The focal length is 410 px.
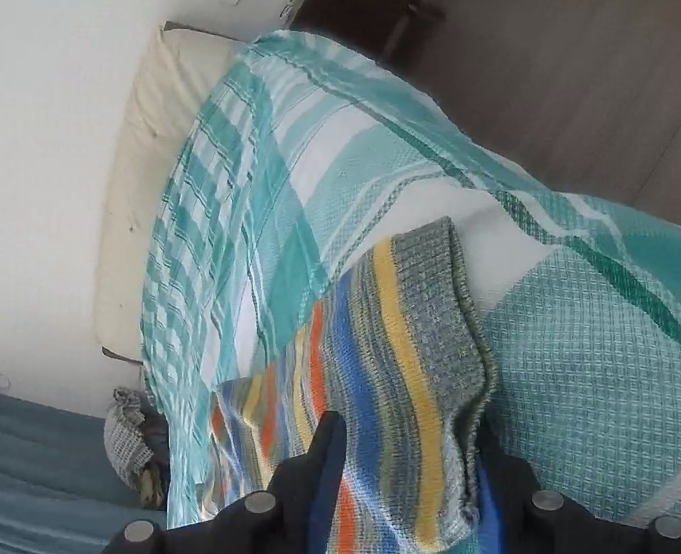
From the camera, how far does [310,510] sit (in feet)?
0.237

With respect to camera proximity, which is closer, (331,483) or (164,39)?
(331,483)

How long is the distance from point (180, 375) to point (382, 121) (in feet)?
4.649

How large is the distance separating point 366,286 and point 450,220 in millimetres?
35

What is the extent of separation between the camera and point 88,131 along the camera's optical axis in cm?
145.5

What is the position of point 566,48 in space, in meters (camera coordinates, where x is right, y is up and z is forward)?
(0.440, 0.490, 0.667)

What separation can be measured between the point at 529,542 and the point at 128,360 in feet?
7.976

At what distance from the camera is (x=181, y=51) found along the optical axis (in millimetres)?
1262

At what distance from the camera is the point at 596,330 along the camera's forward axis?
8.1 cm

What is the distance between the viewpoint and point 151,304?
1.660 metres

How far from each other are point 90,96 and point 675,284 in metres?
1.888

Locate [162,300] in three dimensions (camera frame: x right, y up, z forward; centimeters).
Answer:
(-71.3, -7.7, 154.2)

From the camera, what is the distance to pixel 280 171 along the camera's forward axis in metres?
0.343

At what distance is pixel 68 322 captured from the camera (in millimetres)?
1962

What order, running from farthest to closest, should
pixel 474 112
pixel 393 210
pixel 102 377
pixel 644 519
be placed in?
pixel 102 377, pixel 474 112, pixel 393 210, pixel 644 519

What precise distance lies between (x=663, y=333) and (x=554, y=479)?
4.2 cm

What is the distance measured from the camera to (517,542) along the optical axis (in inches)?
2.25

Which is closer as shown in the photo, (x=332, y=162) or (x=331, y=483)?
(x=331, y=483)

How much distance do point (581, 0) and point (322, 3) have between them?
2.548ft

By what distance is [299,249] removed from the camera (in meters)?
0.237

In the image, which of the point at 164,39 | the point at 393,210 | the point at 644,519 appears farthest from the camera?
the point at 164,39

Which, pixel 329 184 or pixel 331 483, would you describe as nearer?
pixel 331 483

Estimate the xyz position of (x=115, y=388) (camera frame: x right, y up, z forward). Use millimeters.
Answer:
(-1479, -670, 2326)
